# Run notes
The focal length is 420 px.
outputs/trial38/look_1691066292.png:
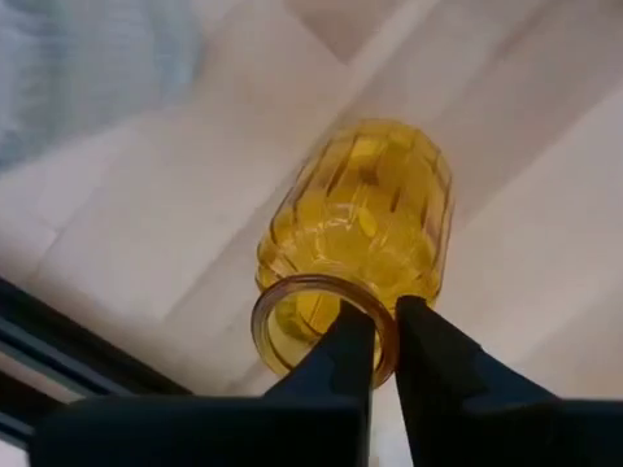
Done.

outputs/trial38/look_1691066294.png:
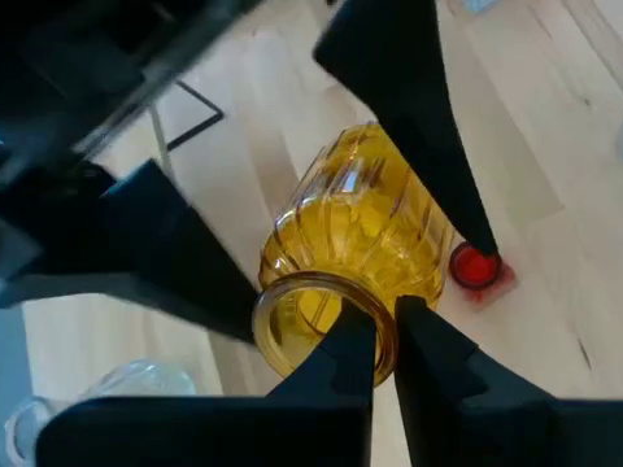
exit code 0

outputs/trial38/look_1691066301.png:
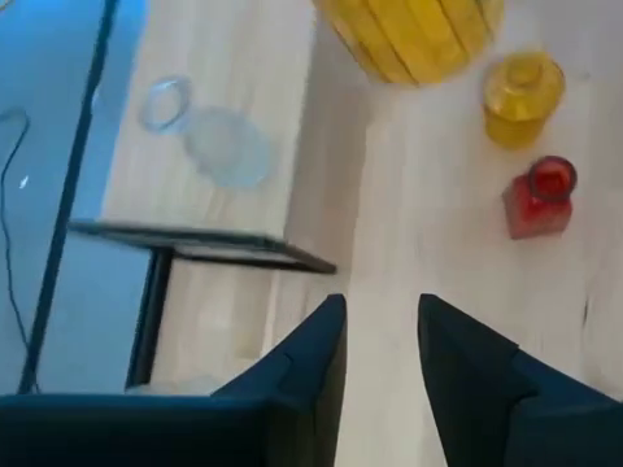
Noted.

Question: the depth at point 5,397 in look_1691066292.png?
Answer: 23.2 cm

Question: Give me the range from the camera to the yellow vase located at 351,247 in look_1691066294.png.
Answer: 11.0 cm

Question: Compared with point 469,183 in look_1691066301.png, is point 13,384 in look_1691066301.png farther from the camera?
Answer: Yes

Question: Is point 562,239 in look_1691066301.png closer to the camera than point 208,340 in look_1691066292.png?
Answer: No

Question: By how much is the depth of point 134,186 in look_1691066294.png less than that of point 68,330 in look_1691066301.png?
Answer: 152.4 cm

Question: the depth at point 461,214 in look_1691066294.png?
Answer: 10.2 cm

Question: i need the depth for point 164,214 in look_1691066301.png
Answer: 39.1 cm

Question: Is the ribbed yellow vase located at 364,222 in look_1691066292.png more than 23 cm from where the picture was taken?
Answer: No

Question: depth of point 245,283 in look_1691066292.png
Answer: 22.1 cm

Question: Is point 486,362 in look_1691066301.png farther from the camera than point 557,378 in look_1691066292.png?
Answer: No

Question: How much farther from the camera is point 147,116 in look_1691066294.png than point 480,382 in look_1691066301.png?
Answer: 34.7 cm

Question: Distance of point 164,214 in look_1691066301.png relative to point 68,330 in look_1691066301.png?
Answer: 155.2 cm

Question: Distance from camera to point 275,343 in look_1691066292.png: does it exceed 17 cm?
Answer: No

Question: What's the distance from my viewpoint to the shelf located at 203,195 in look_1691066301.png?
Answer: 38.2 cm

